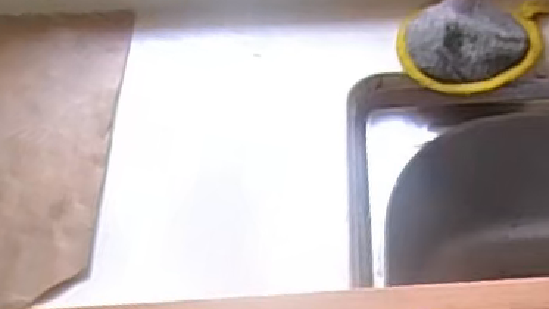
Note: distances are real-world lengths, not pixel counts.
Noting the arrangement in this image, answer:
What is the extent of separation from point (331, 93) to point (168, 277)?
0.181 metres

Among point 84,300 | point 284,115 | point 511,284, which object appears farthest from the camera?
point 284,115

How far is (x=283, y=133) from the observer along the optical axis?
0.633 meters

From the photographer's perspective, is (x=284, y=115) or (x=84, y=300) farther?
(x=284, y=115)

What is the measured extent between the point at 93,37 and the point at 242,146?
6.60 inches

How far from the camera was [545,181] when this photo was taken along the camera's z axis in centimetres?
78.0

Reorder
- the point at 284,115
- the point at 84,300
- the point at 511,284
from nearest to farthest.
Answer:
1. the point at 511,284
2. the point at 84,300
3. the point at 284,115

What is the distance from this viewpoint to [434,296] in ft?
1.690

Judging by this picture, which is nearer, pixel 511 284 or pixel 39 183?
pixel 511 284

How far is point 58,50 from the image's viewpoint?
69.9cm

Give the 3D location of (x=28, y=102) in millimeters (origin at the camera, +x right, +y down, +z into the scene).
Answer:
(-185, -40, 669)

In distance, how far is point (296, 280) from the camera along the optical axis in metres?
0.572

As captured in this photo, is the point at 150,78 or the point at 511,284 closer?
the point at 511,284

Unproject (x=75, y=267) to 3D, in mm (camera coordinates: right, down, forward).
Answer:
(-130, 73, 584)

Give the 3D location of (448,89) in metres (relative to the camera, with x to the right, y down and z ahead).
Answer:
(0.131, -0.049, 0.637)

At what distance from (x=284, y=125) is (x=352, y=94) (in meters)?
0.056

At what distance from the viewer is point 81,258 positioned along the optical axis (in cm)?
58.9

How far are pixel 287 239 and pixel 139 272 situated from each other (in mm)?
100

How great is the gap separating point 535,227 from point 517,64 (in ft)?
0.668

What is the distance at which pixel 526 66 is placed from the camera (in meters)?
0.626

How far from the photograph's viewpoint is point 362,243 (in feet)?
1.957

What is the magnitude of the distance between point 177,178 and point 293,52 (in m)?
0.136

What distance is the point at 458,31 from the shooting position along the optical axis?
631mm
